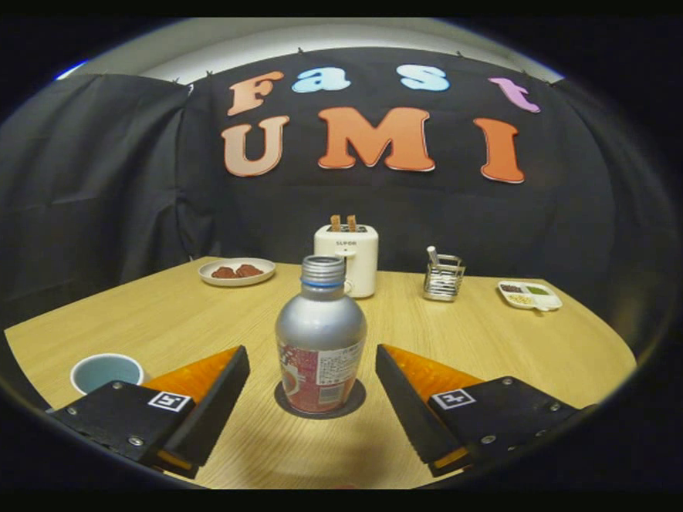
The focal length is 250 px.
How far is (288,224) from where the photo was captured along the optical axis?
0.89m

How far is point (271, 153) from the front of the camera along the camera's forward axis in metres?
0.84

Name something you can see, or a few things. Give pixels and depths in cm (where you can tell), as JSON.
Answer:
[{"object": "wire rack", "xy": [443, 278]}, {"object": "dark round coaster", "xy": [281, 399], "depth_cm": 23.0}, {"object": "small tray", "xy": [529, 294]}, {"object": "plate", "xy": [237, 271], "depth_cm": 65.3}, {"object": "cup", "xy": [106, 371]}, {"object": "bottle", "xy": [320, 336], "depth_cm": 16.8}]

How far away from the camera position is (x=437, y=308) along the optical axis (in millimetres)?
491

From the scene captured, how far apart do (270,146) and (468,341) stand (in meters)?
0.93

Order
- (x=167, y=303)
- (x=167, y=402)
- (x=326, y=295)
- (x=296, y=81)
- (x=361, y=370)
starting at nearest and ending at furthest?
(x=167, y=402) < (x=326, y=295) < (x=361, y=370) < (x=167, y=303) < (x=296, y=81)

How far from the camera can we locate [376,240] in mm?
556

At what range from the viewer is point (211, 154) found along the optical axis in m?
0.90

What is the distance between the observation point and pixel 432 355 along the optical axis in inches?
12.89

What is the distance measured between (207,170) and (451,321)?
3.545 ft

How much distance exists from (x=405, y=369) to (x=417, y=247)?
2.352 feet

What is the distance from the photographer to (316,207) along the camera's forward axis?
847 mm

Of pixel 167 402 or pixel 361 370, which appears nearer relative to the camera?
pixel 167 402

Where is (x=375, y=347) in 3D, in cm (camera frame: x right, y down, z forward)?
(5.6, 16.0, 35.7)

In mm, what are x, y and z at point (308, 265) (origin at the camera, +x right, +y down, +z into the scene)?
(-23, 8, 175)

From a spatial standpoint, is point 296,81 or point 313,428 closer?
point 313,428

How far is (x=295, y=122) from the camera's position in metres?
0.79

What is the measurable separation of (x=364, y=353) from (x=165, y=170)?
1.16 meters
